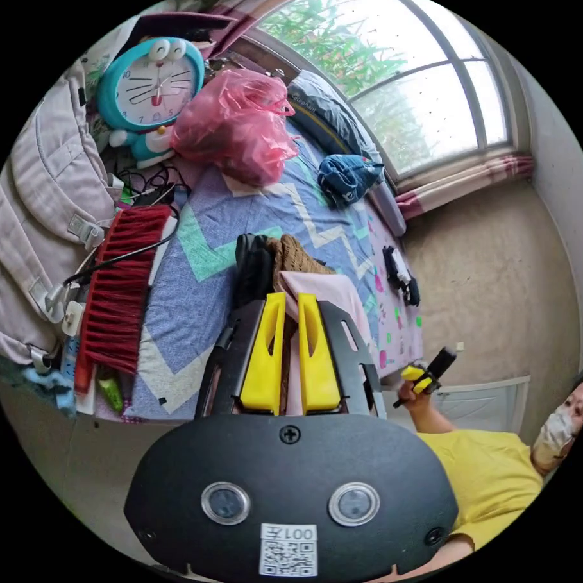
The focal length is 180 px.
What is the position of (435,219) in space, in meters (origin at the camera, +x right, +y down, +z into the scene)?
(1.712, -0.879, 1.650)

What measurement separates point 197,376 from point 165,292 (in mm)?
149

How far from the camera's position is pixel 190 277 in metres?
0.289

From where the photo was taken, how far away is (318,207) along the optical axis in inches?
25.40

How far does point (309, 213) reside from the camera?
0.592m

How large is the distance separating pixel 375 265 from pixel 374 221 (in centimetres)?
48.7

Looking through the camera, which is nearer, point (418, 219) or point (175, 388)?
point (175, 388)

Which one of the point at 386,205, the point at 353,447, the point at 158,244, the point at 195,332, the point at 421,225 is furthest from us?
the point at 421,225

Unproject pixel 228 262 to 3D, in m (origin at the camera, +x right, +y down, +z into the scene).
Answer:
(-0.127, -0.058, 0.346)

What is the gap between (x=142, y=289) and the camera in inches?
8.31

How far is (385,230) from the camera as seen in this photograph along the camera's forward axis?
1506mm

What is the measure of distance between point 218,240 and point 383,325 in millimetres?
1008

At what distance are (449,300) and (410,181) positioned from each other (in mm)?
1359

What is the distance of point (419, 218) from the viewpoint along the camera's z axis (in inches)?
71.29

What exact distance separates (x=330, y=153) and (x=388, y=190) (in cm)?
75.8

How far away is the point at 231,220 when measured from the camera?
1.226 ft

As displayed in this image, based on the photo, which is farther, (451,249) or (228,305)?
(451,249)

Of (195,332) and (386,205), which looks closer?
(195,332)

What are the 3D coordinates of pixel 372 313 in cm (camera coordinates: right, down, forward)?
(38.0, 10.0, 78.6)

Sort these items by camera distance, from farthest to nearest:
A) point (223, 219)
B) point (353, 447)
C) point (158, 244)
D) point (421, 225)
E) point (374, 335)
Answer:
1. point (421, 225)
2. point (374, 335)
3. point (223, 219)
4. point (158, 244)
5. point (353, 447)

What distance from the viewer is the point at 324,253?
60.4cm

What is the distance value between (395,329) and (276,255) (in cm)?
121.2

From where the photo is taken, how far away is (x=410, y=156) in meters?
1.380
